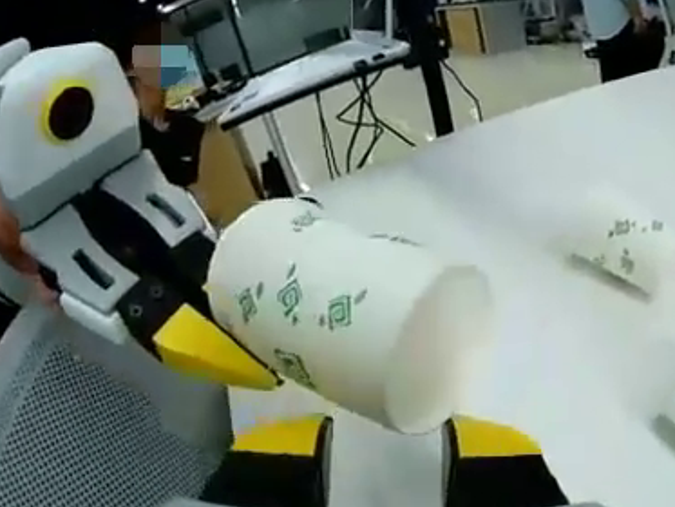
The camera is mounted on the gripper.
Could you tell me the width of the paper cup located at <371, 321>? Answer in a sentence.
The paper cup located at <371, 321> has a width of 5.1 cm.
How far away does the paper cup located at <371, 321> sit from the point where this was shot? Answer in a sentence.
The z-distance from the camera to the paper cup located at <371, 321> is 9.2 cm.
